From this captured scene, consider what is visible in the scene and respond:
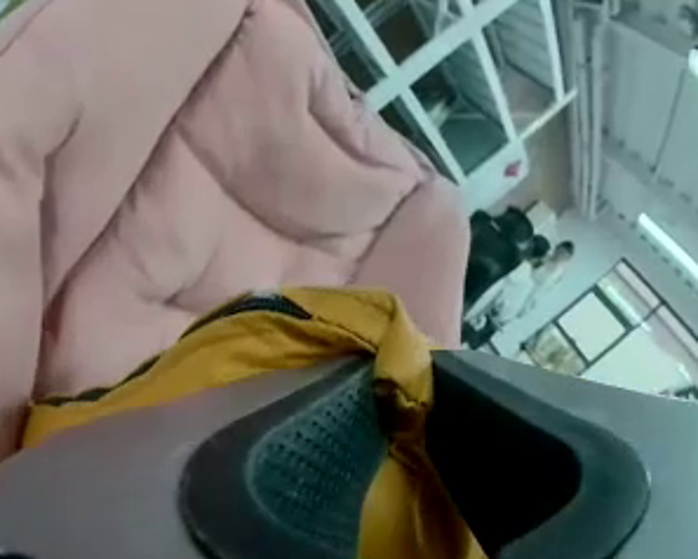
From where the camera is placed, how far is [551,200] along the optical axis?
447.1 cm

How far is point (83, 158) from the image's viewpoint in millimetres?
222

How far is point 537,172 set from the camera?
3.71 m

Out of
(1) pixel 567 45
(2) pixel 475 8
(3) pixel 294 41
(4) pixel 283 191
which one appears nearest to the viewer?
(3) pixel 294 41

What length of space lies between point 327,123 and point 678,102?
3227mm

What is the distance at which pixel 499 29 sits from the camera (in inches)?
70.48

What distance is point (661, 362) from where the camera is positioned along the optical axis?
412.8 cm

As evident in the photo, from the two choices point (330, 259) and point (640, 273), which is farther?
point (640, 273)

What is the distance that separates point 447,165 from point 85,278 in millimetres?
1920

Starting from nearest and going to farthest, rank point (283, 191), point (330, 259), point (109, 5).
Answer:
point (109, 5)
point (283, 191)
point (330, 259)

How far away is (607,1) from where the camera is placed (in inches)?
57.38

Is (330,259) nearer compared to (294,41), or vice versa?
(294,41)

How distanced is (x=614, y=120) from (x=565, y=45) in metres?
1.35

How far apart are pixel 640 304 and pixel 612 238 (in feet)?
3.61

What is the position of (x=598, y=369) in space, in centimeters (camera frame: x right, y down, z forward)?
(357.6, 152.9, 464.8)

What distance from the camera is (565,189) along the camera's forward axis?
14.431ft

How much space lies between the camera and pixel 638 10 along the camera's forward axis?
1534mm

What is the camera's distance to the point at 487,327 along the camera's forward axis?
7.620 feet

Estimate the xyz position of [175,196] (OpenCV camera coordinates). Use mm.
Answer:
(-184, -80, 355)

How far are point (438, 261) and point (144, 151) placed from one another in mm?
447

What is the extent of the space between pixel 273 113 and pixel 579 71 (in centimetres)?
311.7

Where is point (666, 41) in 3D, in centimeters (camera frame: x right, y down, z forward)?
(209.3, -144.8, 142.8)

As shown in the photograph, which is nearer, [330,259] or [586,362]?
[330,259]
